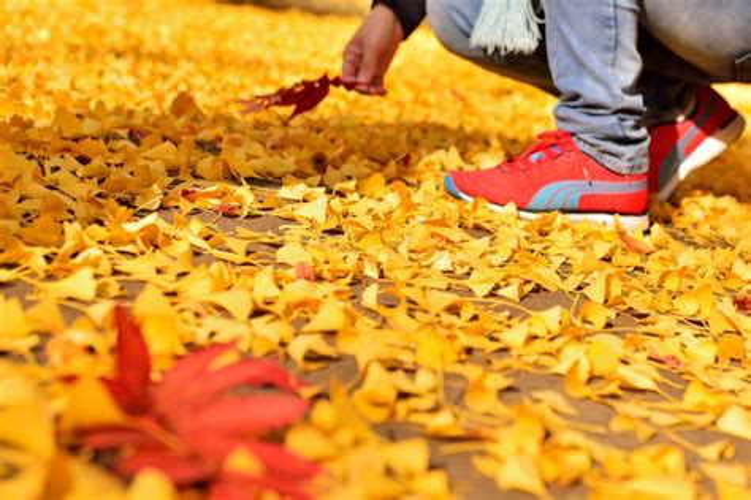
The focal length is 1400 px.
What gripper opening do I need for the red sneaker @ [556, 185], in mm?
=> 97 millimetres
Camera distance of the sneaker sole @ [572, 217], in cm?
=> 170.4 centimetres
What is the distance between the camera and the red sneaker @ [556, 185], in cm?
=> 168.7 centimetres
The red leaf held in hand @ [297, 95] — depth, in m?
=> 1.916 metres
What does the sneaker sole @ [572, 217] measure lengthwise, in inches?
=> 10.0 inches
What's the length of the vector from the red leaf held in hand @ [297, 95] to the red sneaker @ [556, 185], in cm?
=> 42.1 centimetres
